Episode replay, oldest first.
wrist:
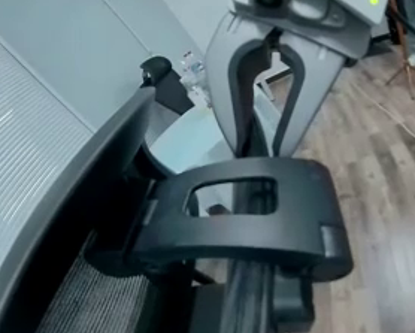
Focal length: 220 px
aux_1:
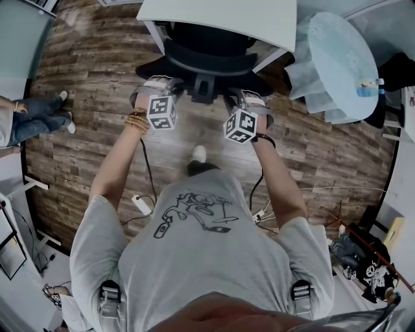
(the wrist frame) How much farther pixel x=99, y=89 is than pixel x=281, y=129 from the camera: 1.35 m.
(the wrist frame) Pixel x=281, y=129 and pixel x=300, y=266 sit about 0.11 m from each other.
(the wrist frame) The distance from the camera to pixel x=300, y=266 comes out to 0.10 m.
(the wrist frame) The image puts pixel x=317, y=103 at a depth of 0.16 m.
